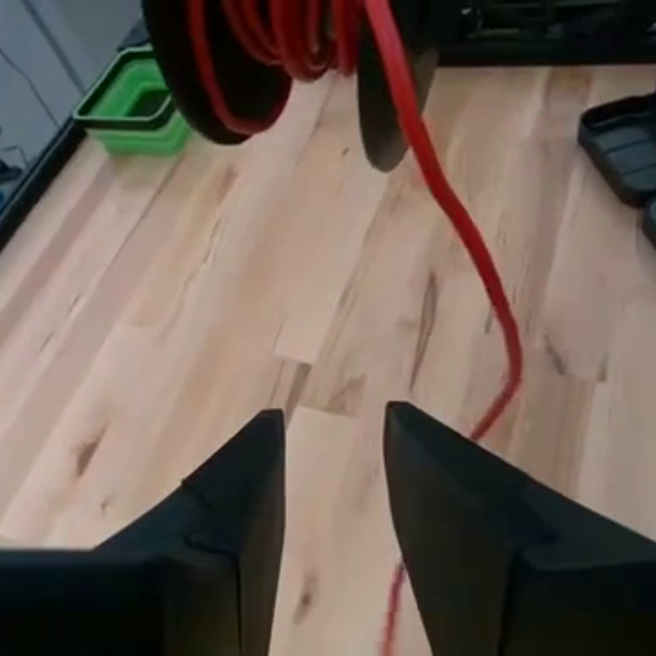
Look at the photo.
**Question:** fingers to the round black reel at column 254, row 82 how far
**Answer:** About 0.068 m

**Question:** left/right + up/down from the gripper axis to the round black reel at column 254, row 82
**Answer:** 0.014 m left, 0.062 m up

